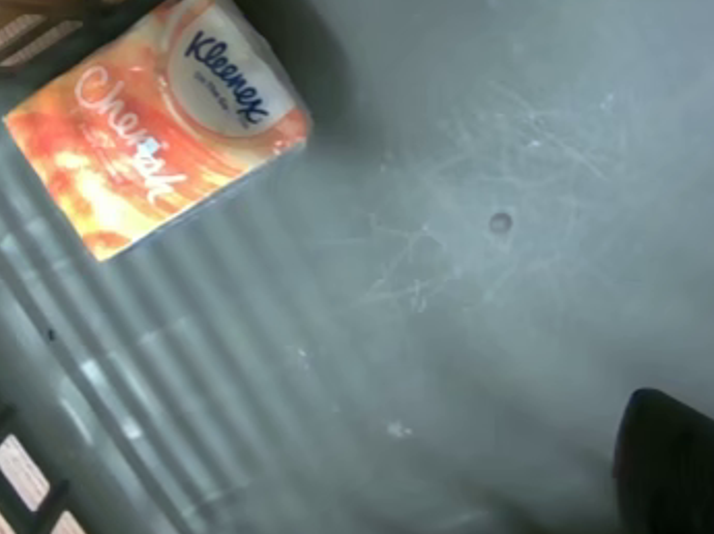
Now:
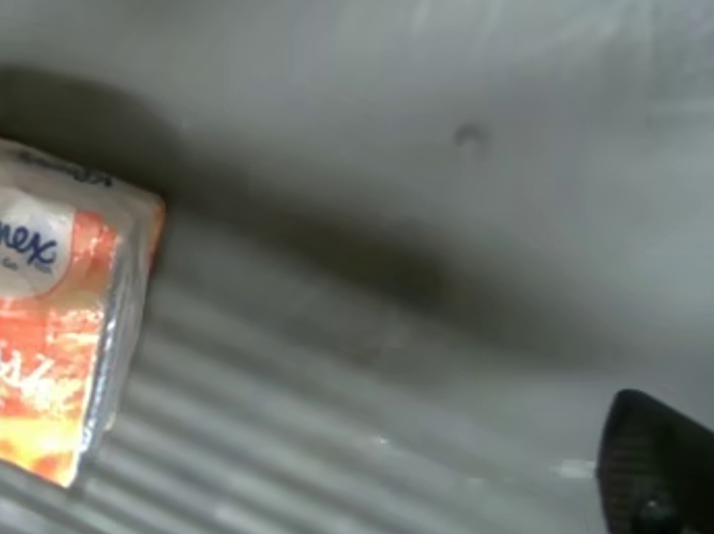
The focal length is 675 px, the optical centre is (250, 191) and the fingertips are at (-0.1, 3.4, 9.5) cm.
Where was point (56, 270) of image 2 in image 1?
[252, 129]
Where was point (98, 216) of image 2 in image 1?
[301, 118]
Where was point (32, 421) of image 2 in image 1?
[128, 205]
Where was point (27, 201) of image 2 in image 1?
[269, 77]
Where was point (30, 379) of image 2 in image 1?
[157, 179]
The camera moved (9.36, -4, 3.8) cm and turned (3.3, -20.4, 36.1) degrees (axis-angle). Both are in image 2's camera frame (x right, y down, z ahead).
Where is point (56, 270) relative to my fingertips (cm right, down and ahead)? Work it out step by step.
In image 1: (252, 129)
Lens distortion: small
With the camera's turn undone = (252, 129) rotated by (-3.3, 20.4, -36.1) degrees = (458, 98)
Disparity in x = 458 - 56 = 402 px
Pixels from centre = 458 - 250 = 208 px
Depth = (focal length × move right - pixels from centre × move ahead) / disparity = (675 × 9.36 - 208 × 3.8) / 402 = (6318 - 790.4) / 402 = 5527.6 / 402 = 13.8 cm
Right of the camera = (x - centre x) × depth / focal length = (56 - 250) × 13.8 / 675 = -4.0 cm
Down from the camera = (y - centre y) × depth / focal length = (270 - 191) × 13.8 / 675 = 1.6 cm
Offset = (right, down, depth) - fingertips = (-4.0, 1.6, 13.8) - (-0.1, 3.4, 9.5) = (-3.9, -1.8, 4.3) cm
Between the fingers? no
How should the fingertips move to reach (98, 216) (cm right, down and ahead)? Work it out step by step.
In image 1: (301, 118)
Lens distortion: small
With the camera's turn undone = (301, 118) rotated by (-3.3, 20.4, -36.1) degrees = (495, 56)
Disparity in x = 495 - 98 = 397 px
Pixels from centre = 495 - 250 = 245 px
Depth = (focal length × move right - pixels from centre × move ahead) / disparity = (675 × 9.36 - 245 × 3.8) / 397 = (6318 - 931) / 397 = 5387 / 397 = 13.6 cm
Right of the camera = (x - centre x) × depth / focal length = (98 - 250) × 13.6 / 675 = -3.1 cm
Down from the camera = (y - centre y) × depth / focal length = (216 - 191) × 13.6 / 675 = 0.5 cm
Offset = (right, down, depth) - fingertips = (-3.1, 0.5, 13.6) - (-0.1, 3.4, 9.5) = (-3.0, -2.9, 4.1) cm
Between the fingers? no
